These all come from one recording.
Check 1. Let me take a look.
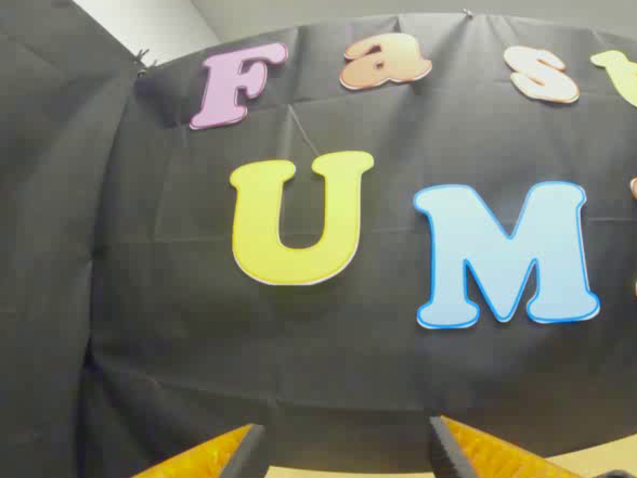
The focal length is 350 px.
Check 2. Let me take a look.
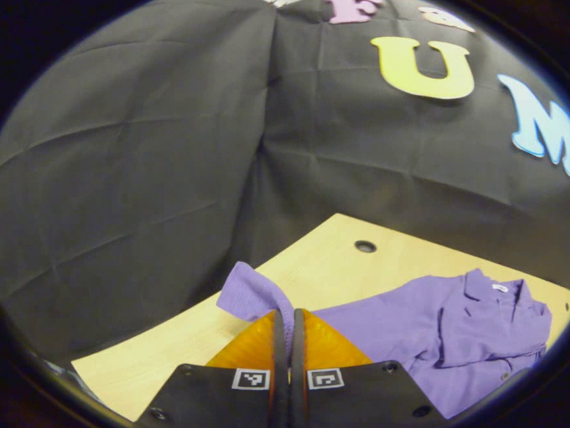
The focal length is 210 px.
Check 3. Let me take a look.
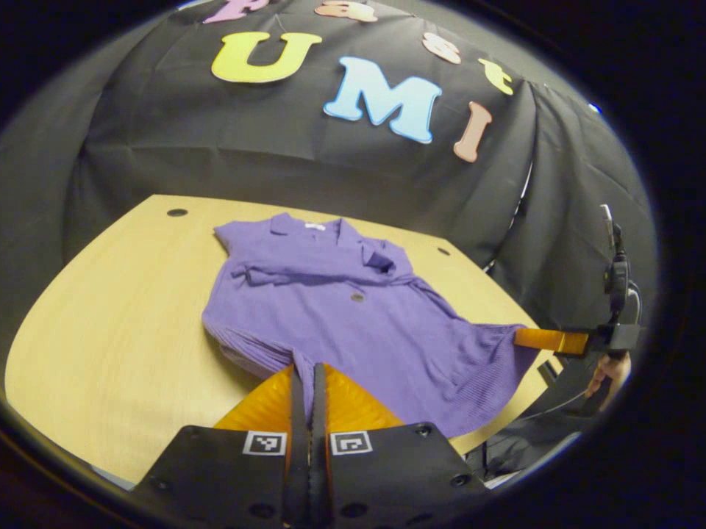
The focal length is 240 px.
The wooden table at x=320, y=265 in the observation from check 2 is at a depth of forty-three centimetres.
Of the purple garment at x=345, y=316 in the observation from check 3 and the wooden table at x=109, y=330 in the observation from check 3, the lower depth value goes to the wooden table.
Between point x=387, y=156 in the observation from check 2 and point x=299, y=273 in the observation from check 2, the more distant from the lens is point x=387, y=156 in the observation from check 2.
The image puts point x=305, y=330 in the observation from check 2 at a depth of ten centimetres.
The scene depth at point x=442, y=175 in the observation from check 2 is forty-six centimetres.
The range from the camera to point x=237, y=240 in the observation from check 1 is seventy-nine centimetres.
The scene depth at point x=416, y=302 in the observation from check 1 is sixty-six centimetres.
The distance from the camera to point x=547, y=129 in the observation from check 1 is sixty-eight centimetres.
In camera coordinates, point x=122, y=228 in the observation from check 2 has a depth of fifty-three centimetres.
